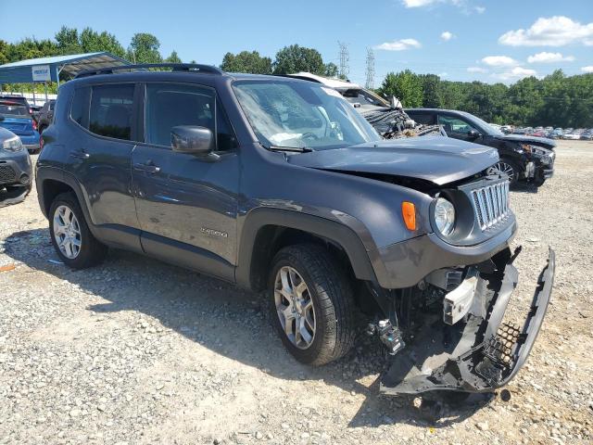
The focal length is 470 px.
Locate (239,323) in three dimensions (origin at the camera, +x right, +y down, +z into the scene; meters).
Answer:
(-0.47, 0.82, 3.89)

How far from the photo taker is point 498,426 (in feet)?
8.76

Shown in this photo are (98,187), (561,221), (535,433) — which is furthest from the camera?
(561,221)

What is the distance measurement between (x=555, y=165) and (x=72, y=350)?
17480mm

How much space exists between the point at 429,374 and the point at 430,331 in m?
0.32

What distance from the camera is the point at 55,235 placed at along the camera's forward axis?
5.21 meters

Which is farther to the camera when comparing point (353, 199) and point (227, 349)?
point (227, 349)

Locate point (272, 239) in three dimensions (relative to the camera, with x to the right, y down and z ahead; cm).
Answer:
(-17, 12, 336)

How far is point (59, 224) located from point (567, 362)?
194 inches

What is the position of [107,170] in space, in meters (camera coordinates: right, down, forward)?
(-1.70, -0.47, 4.27)

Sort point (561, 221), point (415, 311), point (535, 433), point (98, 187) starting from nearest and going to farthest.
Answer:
point (535, 433), point (415, 311), point (98, 187), point (561, 221)

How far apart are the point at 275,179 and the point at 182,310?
5.54ft

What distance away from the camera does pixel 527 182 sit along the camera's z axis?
10625 mm

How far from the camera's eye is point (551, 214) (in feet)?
27.0

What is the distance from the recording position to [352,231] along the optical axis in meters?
2.69

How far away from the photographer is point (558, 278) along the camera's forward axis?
4961 millimetres

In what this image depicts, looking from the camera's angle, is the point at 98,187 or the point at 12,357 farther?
the point at 98,187

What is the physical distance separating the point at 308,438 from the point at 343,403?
0.36 meters

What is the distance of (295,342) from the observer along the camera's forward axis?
3240 millimetres

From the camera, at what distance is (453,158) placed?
2.98m

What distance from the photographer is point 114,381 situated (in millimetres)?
3129

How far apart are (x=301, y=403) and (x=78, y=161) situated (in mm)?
3220

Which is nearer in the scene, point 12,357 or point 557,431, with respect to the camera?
point 557,431
